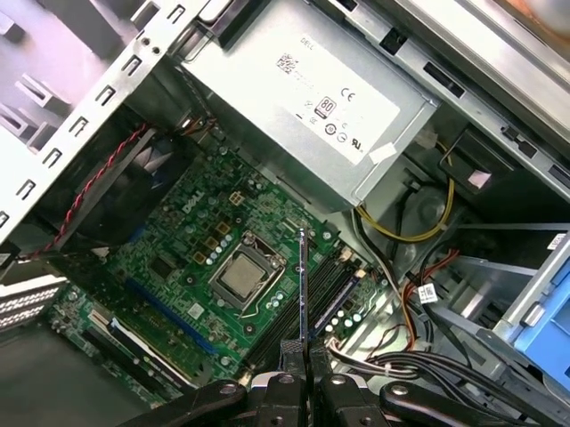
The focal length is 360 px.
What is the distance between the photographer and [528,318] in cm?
19.9

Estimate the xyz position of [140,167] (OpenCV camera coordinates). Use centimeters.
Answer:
(-9.7, -3.4, 24.0)

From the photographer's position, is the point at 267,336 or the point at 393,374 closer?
the point at 393,374

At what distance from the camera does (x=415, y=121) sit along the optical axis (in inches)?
8.14

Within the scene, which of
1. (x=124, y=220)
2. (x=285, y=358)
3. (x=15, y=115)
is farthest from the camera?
(x=15, y=115)

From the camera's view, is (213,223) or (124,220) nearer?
(124,220)

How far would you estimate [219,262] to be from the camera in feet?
1.124

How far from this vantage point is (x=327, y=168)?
0.205 m

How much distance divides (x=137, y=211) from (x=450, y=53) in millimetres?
241

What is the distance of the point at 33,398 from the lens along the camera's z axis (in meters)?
0.266

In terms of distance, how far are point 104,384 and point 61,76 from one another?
307mm

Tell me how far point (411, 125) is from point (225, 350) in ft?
0.861

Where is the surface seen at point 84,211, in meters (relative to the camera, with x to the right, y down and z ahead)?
(-0.114, -0.003, 0.202)

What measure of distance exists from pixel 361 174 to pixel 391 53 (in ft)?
0.231

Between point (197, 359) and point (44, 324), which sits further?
point (44, 324)

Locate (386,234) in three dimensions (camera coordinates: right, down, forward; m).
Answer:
(0.094, 0.016, 0.322)

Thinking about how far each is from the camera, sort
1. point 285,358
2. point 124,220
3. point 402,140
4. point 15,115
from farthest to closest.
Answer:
point 15,115
point 124,220
point 402,140
point 285,358

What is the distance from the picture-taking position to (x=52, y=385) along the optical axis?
288 millimetres

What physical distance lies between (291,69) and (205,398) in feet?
0.582

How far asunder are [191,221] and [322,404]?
26.4 centimetres

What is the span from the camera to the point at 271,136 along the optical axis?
0.206 m

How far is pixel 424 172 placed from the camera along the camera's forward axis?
14.15 inches

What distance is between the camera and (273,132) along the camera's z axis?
206mm
